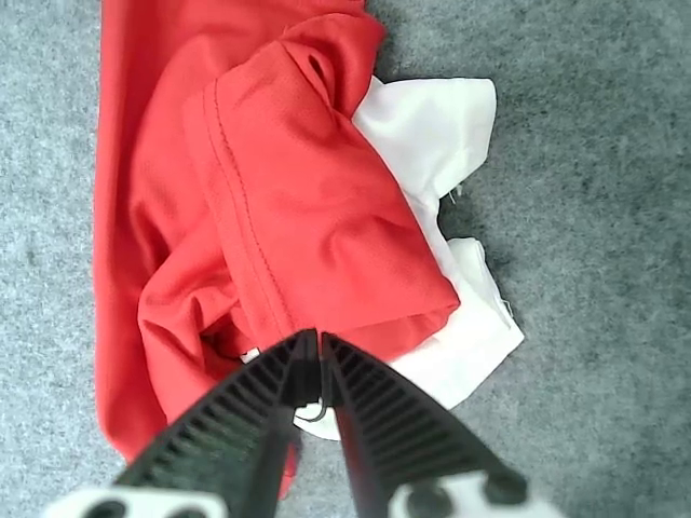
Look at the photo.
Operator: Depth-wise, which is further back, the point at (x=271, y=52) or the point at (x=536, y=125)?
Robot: point at (x=536, y=125)
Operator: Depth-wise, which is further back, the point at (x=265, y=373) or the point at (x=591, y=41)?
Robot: point at (x=591, y=41)
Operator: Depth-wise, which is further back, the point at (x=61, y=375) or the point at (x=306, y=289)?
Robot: point at (x=61, y=375)
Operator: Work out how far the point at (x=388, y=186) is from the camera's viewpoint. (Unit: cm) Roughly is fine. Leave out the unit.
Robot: 19
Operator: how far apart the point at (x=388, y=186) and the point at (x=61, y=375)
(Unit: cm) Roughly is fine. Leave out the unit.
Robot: 23
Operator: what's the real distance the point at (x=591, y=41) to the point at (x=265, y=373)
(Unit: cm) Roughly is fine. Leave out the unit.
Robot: 21
